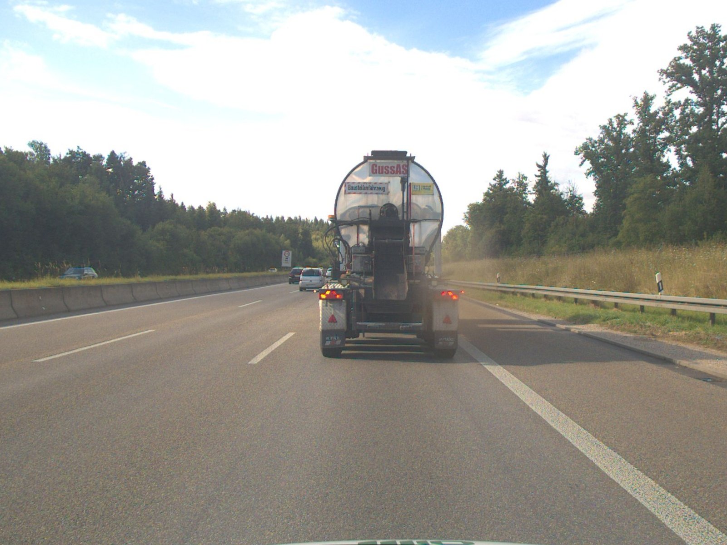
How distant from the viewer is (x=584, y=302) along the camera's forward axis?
1056 inches

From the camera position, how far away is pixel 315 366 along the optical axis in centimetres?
1164

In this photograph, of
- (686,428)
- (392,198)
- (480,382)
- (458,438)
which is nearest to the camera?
(458,438)

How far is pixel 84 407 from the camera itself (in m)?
8.06

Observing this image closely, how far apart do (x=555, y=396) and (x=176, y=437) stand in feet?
15.4

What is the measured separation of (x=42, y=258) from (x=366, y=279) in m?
67.8

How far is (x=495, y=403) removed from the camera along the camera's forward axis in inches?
334

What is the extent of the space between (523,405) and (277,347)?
23.5ft

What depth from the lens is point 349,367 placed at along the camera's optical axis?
38.7 feet

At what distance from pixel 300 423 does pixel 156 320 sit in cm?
1493

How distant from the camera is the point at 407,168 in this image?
13.2 m

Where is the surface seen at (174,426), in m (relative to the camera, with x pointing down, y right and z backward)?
(1.42, -1.83, -7.16)

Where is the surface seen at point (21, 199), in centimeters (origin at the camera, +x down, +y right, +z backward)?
(-606, -2968, -6414)

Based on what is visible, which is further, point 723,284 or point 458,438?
point 723,284

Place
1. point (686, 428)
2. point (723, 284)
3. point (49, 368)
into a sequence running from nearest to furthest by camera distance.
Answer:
point (686, 428) → point (49, 368) → point (723, 284)

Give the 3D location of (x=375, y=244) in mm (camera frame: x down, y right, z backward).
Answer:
(-474, 223, -12892)

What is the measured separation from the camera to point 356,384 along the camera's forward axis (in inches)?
387

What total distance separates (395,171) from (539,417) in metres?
6.39

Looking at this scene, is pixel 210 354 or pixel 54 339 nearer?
pixel 210 354

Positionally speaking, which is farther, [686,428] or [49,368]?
[49,368]

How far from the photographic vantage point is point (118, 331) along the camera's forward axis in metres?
17.8

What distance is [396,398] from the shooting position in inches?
343

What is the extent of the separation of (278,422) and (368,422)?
92 centimetres
